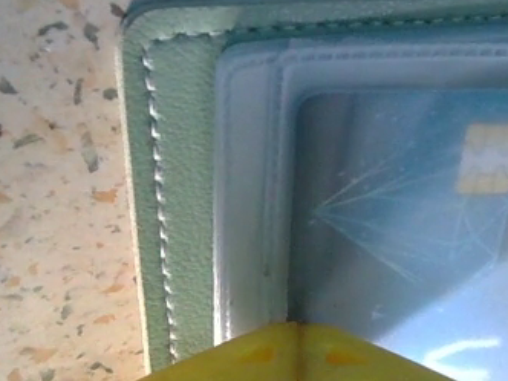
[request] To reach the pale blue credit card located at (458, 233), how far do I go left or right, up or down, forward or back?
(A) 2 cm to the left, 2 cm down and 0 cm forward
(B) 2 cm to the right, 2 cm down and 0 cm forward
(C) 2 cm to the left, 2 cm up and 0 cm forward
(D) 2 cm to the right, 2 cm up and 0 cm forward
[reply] D
